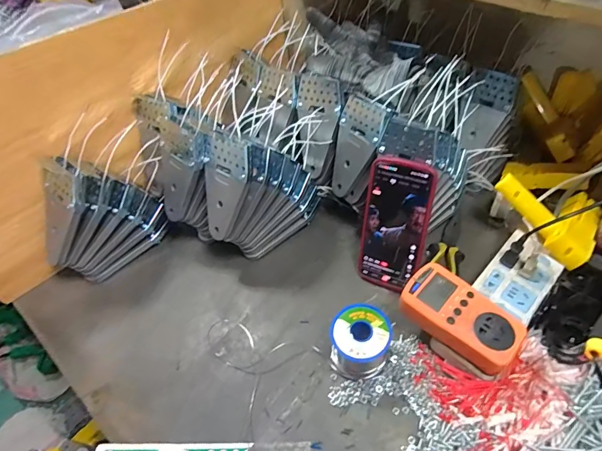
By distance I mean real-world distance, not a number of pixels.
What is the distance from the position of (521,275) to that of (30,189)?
622 millimetres

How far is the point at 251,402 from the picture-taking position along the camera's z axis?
0.447m

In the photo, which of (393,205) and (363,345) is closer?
(363,345)

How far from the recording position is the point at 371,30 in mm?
552

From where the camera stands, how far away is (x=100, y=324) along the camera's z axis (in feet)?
1.787

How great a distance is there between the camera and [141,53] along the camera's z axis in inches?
20.71

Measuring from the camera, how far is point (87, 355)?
0.517 meters

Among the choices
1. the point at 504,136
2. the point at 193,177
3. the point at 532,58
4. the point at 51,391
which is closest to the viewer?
the point at 193,177

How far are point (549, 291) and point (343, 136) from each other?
1.068ft

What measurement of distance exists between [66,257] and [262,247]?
246 millimetres

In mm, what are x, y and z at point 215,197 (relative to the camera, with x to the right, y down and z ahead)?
(-105, -35, 505)

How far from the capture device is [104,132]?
53.5 cm

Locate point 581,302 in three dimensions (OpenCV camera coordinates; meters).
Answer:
(0.337, 0.093, 0.438)

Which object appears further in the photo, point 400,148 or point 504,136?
point 504,136

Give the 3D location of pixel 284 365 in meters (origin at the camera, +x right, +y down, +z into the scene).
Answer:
(-0.018, 0.166, 0.468)

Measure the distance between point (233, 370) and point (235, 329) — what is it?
52 mm

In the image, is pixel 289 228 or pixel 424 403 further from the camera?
pixel 289 228

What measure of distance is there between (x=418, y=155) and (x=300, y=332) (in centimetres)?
26.3

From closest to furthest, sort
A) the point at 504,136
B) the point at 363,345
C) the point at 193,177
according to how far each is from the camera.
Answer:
the point at 363,345 < the point at 193,177 < the point at 504,136

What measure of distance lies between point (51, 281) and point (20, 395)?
1.020 meters

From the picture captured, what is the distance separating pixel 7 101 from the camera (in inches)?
18.06

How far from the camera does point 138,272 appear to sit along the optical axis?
589 mm

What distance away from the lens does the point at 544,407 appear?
383mm
